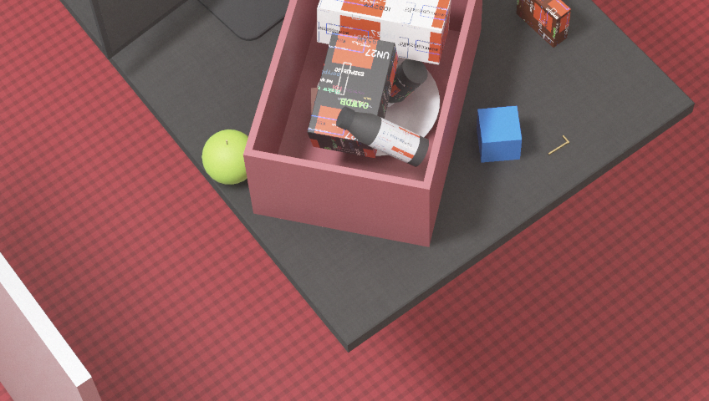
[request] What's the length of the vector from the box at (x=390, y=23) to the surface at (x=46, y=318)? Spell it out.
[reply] Seventy-four centimetres.
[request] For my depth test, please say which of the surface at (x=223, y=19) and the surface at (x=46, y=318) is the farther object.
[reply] The surface at (x=223, y=19).
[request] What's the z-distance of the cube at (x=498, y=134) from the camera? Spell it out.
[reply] Two hundred fifty-three centimetres.
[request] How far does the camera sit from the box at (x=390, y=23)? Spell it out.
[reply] Two hundred fifty centimetres.
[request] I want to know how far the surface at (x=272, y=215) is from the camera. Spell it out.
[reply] Two hundred fifty-four centimetres.
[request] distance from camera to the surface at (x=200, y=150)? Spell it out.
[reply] Two hundred sixty centimetres.
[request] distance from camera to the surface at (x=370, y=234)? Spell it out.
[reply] Two hundred fifty-two centimetres.
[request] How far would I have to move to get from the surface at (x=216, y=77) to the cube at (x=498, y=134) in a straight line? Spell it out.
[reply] Forty-five centimetres.
